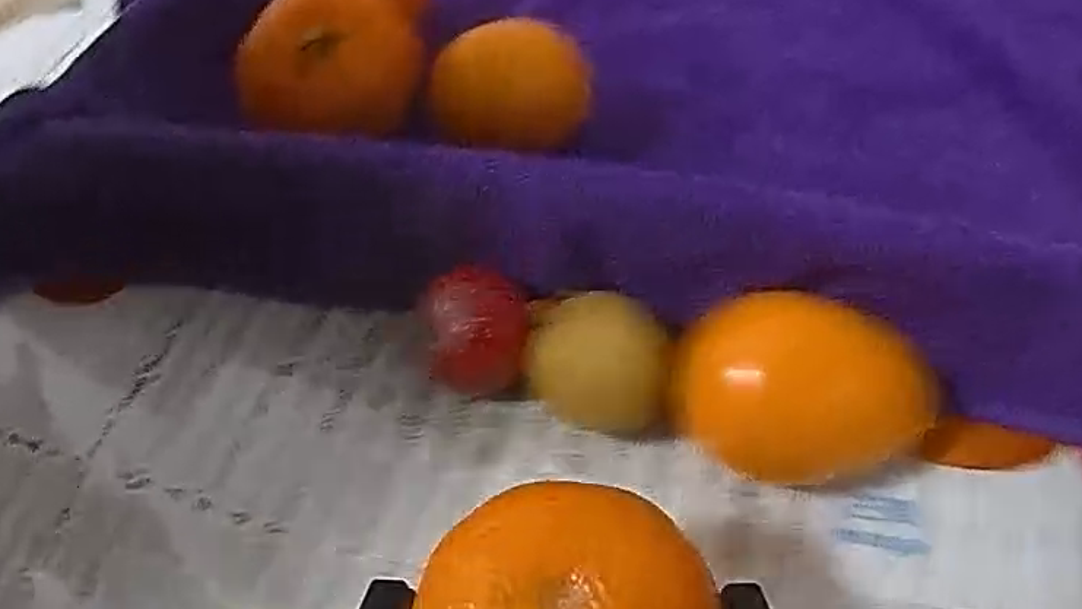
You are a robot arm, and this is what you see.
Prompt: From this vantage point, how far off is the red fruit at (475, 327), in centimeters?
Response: 15.7 cm

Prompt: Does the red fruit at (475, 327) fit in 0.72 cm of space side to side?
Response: No

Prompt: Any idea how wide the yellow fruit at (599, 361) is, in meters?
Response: 0.025 m

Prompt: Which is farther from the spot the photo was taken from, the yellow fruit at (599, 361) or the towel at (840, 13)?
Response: The towel

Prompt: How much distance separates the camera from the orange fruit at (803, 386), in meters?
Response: 0.136 m

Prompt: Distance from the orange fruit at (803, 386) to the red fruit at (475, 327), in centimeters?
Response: 5.7 cm

